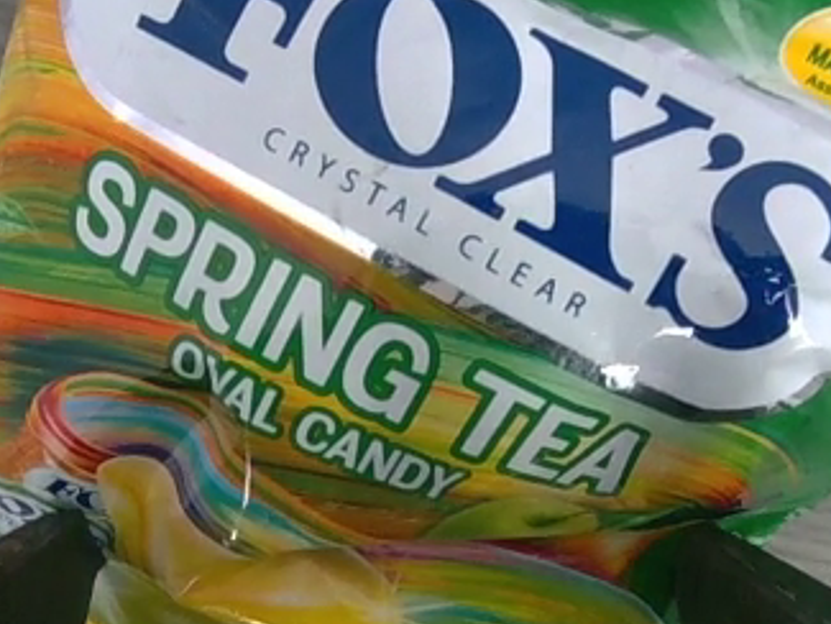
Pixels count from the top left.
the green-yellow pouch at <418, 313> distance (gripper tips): 5.3 centimeters
